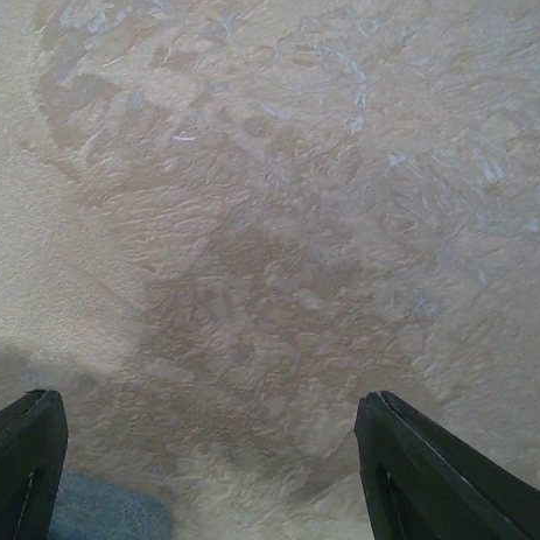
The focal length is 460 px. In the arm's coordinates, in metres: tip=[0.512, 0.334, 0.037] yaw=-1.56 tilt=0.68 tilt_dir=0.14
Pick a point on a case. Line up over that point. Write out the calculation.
Case: pixel (96, 516)
Where the gripper would land: (220, 405)
Gap right in the picture ≈ -0.031 m
Gap up in the picture ≈ -0.028 m
Picture right, in the arm's axes = (cos(yaw), sin(yaw)) = (cos(-1.56), sin(-1.56)) = (0.011, -1.000)
Picture up, in the arm's axes = (-sin(yaw), cos(yaw)) = (1.000, 0.011)
Move = gap right · picture right + gap up · picture up = -0.031 · (0.011, -1.000) + (-0.028) · (1.000, 0.011) = (-0.028, 0.031) m
Target = tip + move = (0.512, 0.334) + (-0.028, 0.031) = (0.484, 0.365) m
Length of the move = √((-0.028)² + 0.031²) = 0.042 m
Lined up before moving (within 0.02 m)? 0.042 ≥ 0.02, so no
